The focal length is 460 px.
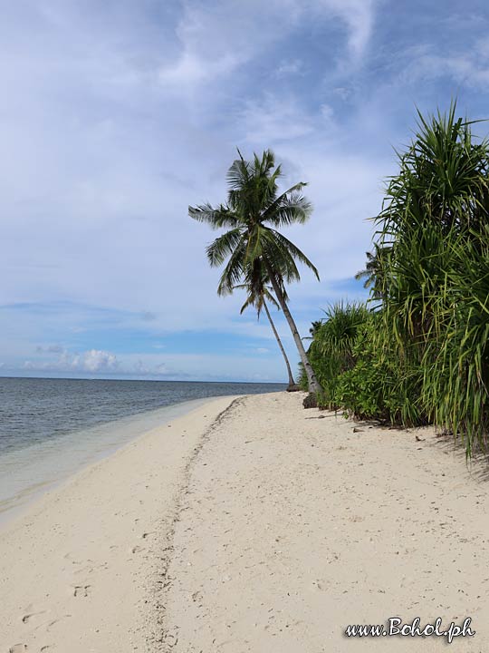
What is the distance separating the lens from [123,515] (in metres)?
5.11

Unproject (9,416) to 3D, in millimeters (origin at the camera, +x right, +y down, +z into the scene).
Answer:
(-11310, 4336, 22000)

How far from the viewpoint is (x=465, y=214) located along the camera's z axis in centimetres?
600

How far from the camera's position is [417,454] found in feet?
21.6

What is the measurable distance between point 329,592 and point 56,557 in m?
2.54

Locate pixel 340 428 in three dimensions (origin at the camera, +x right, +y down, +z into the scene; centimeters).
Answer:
(197, 210, 941)

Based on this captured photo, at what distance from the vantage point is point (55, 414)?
23.4m

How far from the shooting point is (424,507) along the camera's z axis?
4516 millimetres

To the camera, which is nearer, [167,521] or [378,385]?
[167,521]

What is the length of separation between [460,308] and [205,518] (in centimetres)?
347

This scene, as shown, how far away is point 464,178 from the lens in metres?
6.10

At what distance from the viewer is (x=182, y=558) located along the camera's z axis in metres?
3.79

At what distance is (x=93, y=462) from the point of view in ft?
32.0

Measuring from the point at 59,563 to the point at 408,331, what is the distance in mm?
5061

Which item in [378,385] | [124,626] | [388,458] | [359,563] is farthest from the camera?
[378,385]

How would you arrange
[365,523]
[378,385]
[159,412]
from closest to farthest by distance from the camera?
[365,523]
[378,385]
[159,412]

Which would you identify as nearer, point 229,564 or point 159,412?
point 229,564

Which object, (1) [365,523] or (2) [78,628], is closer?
(2) [78,628]

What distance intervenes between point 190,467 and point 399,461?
308 cm

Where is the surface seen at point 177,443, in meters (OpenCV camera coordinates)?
(-1.42, 2.50, 9.74)

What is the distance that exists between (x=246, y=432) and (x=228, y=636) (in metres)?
7.56

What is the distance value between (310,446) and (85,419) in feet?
51.4

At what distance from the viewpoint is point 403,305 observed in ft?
20.3
